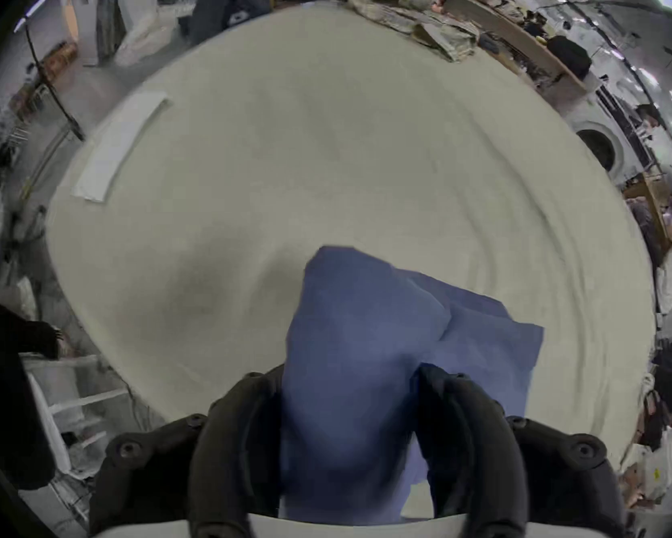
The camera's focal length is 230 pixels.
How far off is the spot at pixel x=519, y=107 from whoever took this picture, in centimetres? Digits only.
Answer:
32.0
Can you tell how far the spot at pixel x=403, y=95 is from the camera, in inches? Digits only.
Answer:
9.6
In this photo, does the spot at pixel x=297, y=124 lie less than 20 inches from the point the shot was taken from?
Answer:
yes
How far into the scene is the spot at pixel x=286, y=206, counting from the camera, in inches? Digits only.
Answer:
8.8
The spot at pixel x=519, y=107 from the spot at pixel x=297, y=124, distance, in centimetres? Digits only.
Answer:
51.4
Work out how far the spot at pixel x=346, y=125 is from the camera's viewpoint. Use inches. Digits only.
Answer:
9.5
